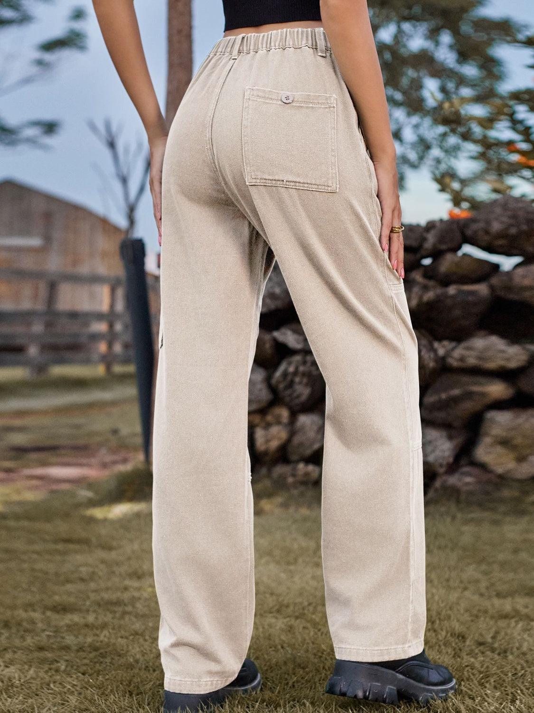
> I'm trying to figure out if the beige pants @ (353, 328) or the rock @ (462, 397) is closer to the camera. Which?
beige pants
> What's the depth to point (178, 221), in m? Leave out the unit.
1.96
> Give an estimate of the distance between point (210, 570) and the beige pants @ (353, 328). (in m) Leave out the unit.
0.47
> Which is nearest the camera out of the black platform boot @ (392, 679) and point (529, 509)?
black platform boot @ (392, 679)
